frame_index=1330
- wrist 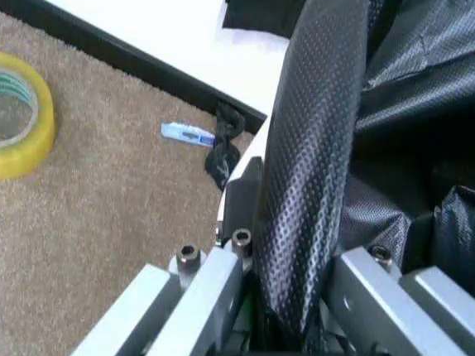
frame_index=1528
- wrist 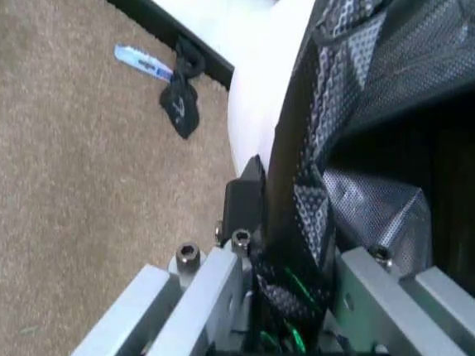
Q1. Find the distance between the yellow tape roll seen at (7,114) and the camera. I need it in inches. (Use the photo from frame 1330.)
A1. about 15.1 inches

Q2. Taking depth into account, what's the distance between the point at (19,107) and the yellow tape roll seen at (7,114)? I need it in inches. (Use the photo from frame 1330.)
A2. about 0.6 inches

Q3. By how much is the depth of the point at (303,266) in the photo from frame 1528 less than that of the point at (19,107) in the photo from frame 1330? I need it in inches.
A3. 12.3 inches

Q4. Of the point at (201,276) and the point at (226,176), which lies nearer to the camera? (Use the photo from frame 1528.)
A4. the point at (201,276)

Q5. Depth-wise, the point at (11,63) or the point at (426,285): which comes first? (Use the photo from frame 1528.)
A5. the point at (426,285)

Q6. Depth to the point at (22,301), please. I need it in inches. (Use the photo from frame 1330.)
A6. about 13.3 inches

